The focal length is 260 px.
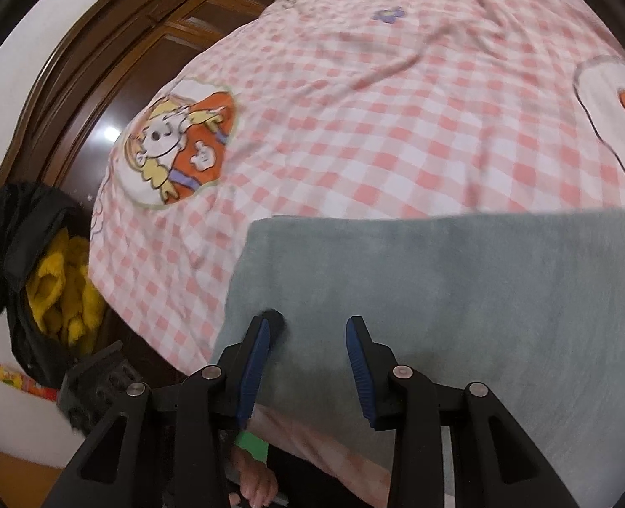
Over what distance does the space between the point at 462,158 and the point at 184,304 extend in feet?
1.076

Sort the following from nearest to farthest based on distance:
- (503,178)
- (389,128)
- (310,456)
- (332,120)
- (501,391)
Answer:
(501,391)
(503,178)
(310,456)
(389,128)
(332,120)

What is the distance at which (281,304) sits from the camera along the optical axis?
0.184 meters

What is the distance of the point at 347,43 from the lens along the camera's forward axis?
271 millimetres

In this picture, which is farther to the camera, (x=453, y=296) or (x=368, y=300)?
(x=368, y=300)

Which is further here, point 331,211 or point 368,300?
point 331,211

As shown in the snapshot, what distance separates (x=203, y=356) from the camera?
27.6cm

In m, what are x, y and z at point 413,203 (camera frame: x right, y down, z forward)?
(0.069, -0.035, 0.165)

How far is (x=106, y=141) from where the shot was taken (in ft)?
1.587

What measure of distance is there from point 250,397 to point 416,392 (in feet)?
0.179

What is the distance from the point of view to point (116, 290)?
1.071 ft

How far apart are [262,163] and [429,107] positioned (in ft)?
0.617

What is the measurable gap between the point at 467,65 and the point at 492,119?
98 millimetres

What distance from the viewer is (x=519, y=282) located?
101 millimetres

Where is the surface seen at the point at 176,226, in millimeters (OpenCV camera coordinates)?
(-180, -37, 307)

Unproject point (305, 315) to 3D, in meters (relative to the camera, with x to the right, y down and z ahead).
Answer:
(-0.005, 0.041, 0.173)

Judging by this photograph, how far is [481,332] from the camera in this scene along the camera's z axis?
0.110 metres

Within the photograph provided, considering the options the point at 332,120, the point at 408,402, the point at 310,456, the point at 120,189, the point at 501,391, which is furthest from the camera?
the point at 120,189

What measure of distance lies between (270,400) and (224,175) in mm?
263

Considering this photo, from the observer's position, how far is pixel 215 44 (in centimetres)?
46.2

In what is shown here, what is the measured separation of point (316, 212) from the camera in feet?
0.629

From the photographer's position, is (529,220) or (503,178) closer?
(529,220)
